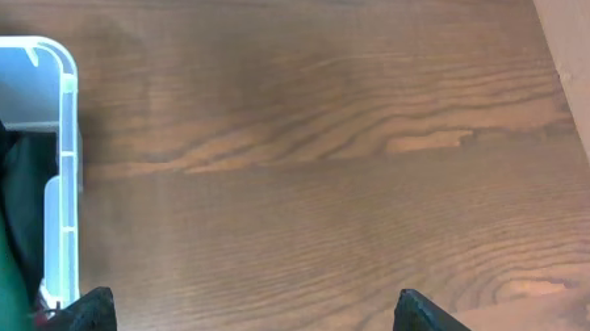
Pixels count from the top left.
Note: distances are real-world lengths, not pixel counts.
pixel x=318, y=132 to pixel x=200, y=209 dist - 15cm.
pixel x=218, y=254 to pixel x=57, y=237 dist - 16cm.
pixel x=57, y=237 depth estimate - 28cm.
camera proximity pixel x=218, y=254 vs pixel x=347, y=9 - Pixel x=218, y=254.
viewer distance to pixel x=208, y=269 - 40cm.
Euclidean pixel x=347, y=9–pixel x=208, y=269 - 35cm.
